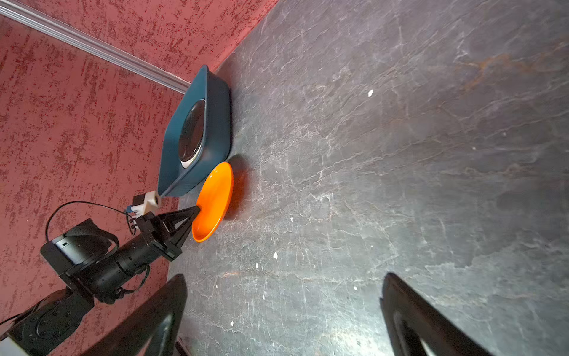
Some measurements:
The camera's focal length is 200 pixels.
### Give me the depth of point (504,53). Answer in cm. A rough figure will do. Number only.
15

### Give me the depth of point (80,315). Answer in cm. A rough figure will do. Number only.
30

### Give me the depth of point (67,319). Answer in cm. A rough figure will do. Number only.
29

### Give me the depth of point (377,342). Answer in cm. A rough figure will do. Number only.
18

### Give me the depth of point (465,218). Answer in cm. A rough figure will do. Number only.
15

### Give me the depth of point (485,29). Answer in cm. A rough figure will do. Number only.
17

